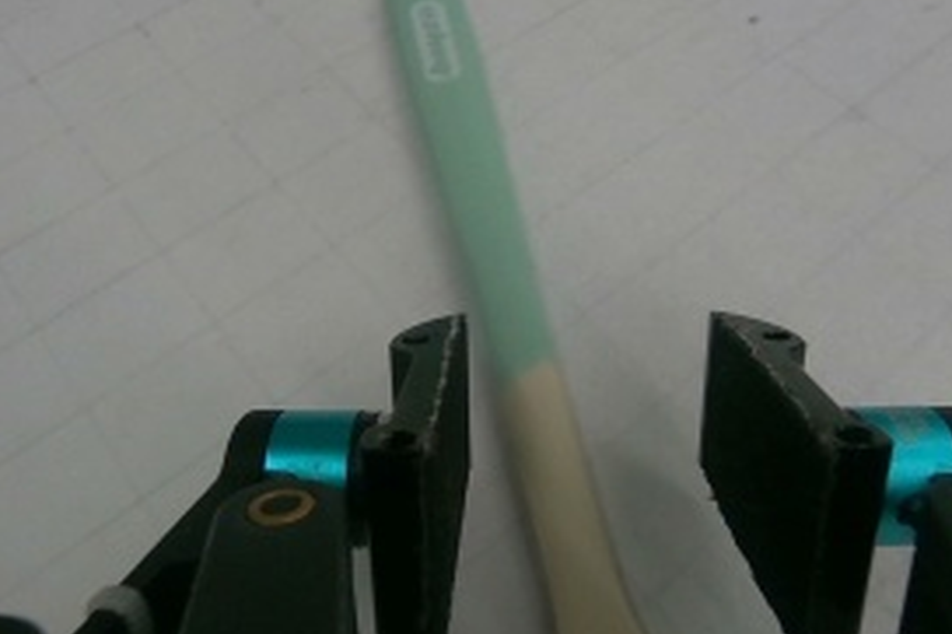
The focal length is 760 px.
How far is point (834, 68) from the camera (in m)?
0.15
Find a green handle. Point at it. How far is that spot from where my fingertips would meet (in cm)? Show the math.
Where the fingertips would meet: at (570, 407), depth: about 11.2 cm
Green handle: at (442, 61), depth: about 15.6 cm
Forward = object depth - fingertip depth = 15.6 - 11.2 = 4.4 cm
Right of the fingertips: about -2.3 cm
Down from the fingertips: about -6.8 cm
Distance = sqrt(forward^2 + right^2 + down^2) = sqrt(4.4^2 + (-2.3)^2 + (-6.8)^2) = 8.4 cm
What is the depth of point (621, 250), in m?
0.13
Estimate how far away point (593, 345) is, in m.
0.12
